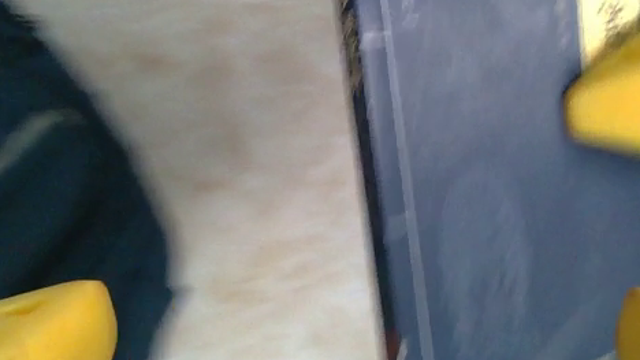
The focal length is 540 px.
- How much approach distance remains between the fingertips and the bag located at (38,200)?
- Approx. 6.8 in.
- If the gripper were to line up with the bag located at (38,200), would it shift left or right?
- Left, no doubt.
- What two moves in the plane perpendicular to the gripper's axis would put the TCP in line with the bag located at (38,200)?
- You'd move 7.0 in left and 3.8 in down.
